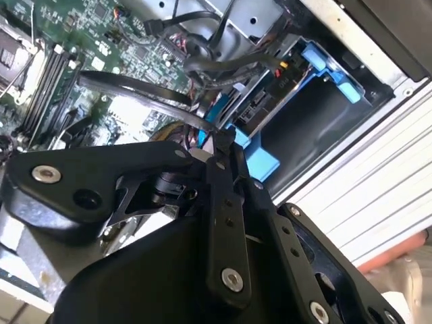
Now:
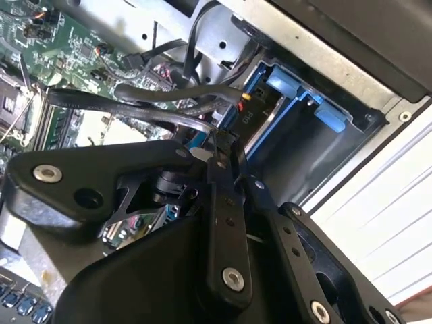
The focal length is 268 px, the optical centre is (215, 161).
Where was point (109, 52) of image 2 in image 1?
[125, 16]
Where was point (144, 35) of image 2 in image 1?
[161, 3]
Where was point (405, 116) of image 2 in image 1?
[408, 92]
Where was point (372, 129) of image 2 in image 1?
[378, 102]
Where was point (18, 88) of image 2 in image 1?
[20, 41]
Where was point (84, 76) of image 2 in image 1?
[95, 37]
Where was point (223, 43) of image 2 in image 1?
[254, 19]
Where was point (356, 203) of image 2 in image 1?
[334, 178]
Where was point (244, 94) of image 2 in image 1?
[282, 63]
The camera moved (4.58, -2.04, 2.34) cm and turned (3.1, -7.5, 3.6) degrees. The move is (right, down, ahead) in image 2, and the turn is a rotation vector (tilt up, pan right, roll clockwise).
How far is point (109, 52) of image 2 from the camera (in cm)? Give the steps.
Same point in image 1: (125, 16)
Lens distortion: small
With the camera's turn undone = (125, 16) rotated by (-3.1, 7.5, -3.6) degrees = (157, 43)
Disparity in x = 157 - 109 = 48 px
Pixels from centre = 157 - 215 = -58 px
Depth = (focal length * move right - pixels from centre * move ahead) / disparity = (268 * 4.58 - (-58) * 2.34) / 48 = (1227.44 - (-135.72)) / 48 = 1363.16 / 48 = 28.4 cm
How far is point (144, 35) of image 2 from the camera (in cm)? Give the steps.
Same point in image 1: (161, 3)
Lens distortion: small
With the camera's turn undone = (161, 3) rotated by (-3.1, 7.5, -3.6) degrees = (189, 27)
Disparity in x = 189 - 144 = 45 px
Pixels from centre = 189 - 215 = -26 px
Depth = (focal length * move right - pixels from centre * move ahead) / disparity = (268 * 4.58 - (-26) * 2.34) / 45 = (1227.44 - (-60.84)) / 45 = 1288.28 / 45 = 28.6 cm
